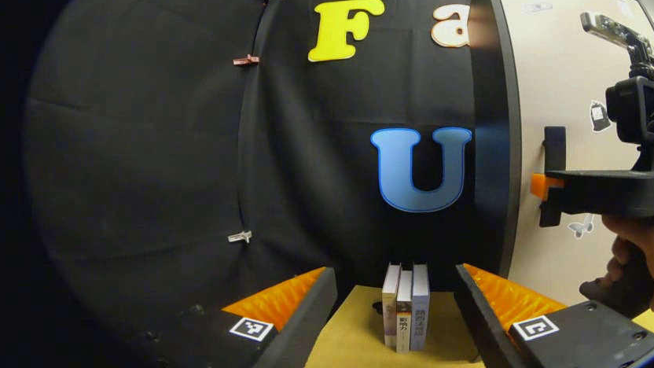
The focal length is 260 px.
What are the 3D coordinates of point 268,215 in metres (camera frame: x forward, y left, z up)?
(0.931, 0.224, -0.138)

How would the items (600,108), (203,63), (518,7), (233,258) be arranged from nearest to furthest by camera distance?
(600,108)
(518,7)
(203,63)
(233,258)

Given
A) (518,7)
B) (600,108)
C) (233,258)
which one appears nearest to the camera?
(600,108)

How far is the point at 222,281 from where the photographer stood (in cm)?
79.9

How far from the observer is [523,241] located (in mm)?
267

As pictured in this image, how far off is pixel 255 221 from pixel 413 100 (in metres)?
0.747

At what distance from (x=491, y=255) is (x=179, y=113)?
0.873 m

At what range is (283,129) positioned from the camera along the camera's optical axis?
0.853 metres

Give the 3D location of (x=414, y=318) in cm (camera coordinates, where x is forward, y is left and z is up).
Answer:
(46.1, -16.5, -34.7)

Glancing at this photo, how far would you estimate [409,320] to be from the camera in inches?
18.10

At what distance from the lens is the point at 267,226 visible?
0.941 meters

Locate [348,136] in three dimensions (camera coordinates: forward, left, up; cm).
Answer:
(79.9, -6.8, 17.4)

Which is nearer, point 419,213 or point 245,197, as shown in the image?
point 419,213

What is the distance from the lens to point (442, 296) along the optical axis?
2.442ft

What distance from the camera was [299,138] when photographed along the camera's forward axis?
846mm

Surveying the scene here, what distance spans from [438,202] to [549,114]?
55.0 cm

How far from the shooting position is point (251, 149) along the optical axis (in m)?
0.879

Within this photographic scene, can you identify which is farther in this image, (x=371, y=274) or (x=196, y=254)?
(x=371, y=274)

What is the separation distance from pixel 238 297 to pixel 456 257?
2.704 feet

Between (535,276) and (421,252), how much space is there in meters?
0.532

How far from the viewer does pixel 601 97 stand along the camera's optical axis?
0.555 ft

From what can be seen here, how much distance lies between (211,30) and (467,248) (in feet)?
4.026

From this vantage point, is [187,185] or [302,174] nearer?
[187,185]
